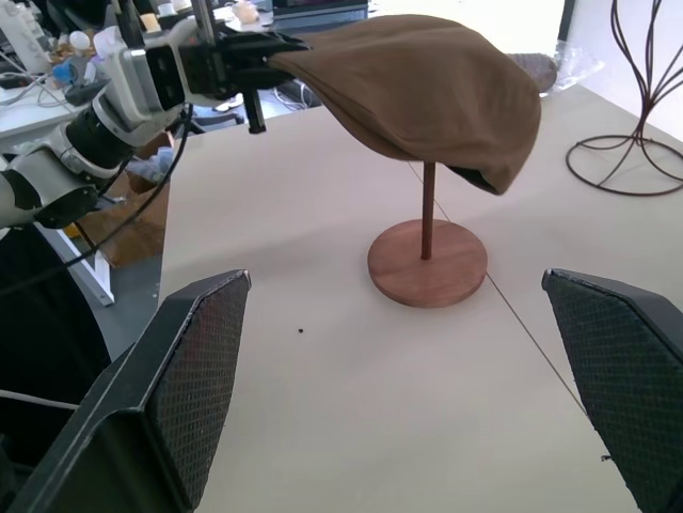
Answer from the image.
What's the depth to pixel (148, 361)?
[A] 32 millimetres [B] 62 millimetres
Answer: [B]
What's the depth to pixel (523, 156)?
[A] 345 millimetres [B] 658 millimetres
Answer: [A]
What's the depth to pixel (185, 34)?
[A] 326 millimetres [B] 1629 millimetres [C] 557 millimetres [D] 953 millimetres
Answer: [A]
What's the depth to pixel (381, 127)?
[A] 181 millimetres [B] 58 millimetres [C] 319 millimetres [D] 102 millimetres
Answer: [C]
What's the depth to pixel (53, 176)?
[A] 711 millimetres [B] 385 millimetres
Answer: [B]
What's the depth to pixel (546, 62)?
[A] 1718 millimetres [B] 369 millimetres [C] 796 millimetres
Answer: [C]
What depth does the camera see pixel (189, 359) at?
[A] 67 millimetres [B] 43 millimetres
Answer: [A]
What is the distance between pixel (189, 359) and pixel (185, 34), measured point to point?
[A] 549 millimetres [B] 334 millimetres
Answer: [B]
